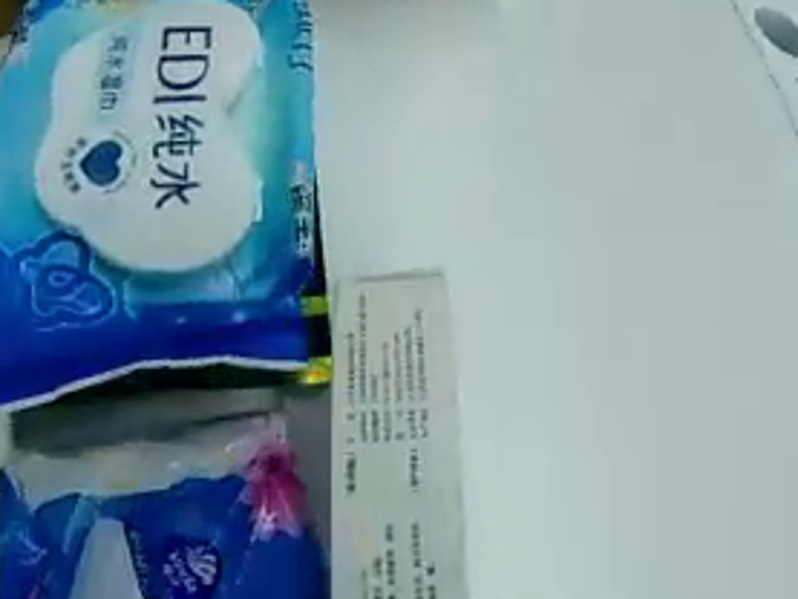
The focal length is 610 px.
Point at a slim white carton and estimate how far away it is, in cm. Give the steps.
Position in the image: (401, 528)
Edges: (333, 537), (465, 534)
Apparent size = √((465 - 333)² + (537 - 534)²) = 132 px
Actual size ≈ 2.6 cm
Distance = focal length × actual size / apparent size = 610 × 2.6 / 132 = 12.0 cm
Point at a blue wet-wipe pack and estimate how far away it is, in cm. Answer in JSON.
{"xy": [148, 162], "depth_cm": 16.7}
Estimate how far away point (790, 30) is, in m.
0.28
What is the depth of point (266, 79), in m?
0.18
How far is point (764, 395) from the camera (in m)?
0.22
